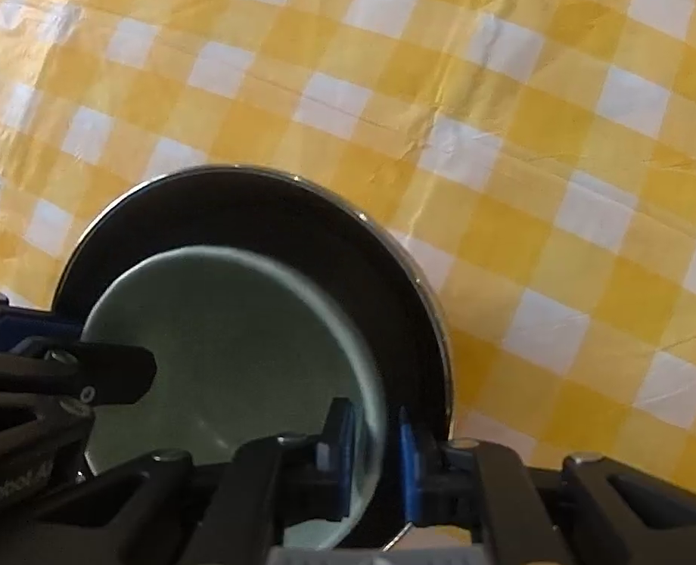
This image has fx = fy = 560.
Depth reading at the point at (304, 369)? Answer in millimetres. 152 millimetres
Tell me the distance between the point at (110, 28) and the point at (537, 97). Answer in millimetres. 239 millimetres
Give me the depth of the point at (110, 28). Answer in millimetres. 288 millimetres
Measure how far the point at (151, 305) and the point at (13, 473) are from each other. Answer in millimetres. 76 millimetres
Quick one: depth of the point at (537, 97)? Answer in millimetres. 235 millimetres
